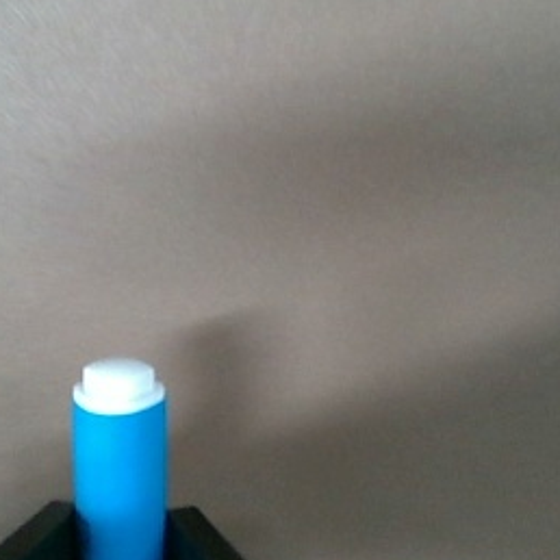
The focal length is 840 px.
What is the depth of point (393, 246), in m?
0.172
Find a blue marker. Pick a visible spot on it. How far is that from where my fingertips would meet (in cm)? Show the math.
Where the fingertips would meet: at (130, 546), depth ≈ 16.4 cm
Blue marker: at (120, 400), depth ≈ 14.0 cm
Forward = object depth - fingertip depth = 14.0 - 16.4 = -2.4 cm
Right of the fingertips ≈ 0.0 cm
Down from the fingertips ≈ -3.3 cm
Total distance = √(forward² + right² + down²) = √((-2.4)² + 0.0² + (-3.3)²) = 4.1 cm
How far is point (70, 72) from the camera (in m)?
0.173
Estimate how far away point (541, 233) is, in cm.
16.8
